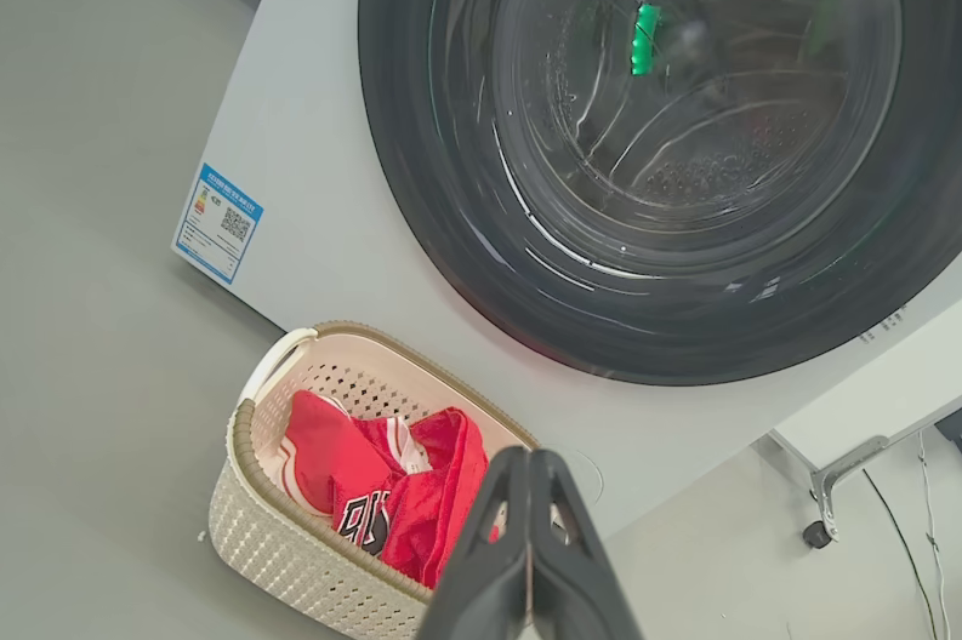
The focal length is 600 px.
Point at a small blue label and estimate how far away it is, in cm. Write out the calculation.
Position in the image: (222, 217)
Edges: (186, 209), (250, 239)
Span in the image = sqrt((250 - 186)^2 + (239 - 209)^2) = 71 px
Actual span: about 7.1 cm
Distance = focal length * actual span / span in the image = 600 * 7.1 / 71 = 60.0 cm
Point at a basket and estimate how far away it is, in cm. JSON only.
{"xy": [335, 359], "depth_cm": 53.0}
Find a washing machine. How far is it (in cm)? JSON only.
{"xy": [642, 165], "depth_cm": 52.1}
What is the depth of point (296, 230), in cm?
57.2
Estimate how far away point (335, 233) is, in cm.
56.5
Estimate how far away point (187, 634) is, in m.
0.42
